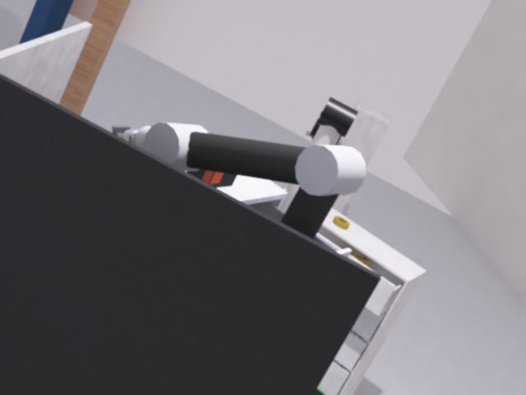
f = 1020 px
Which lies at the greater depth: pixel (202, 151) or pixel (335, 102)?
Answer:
pixel (335, 102)
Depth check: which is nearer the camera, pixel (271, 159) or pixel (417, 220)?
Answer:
pixel (271, 159)
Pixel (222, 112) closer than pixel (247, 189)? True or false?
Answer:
False.
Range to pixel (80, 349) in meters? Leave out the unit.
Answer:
2.02
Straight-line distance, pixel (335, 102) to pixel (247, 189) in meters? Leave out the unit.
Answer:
0.33
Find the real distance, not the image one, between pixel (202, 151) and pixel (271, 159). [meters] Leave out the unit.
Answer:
0.15
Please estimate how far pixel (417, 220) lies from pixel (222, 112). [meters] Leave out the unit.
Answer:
1.46
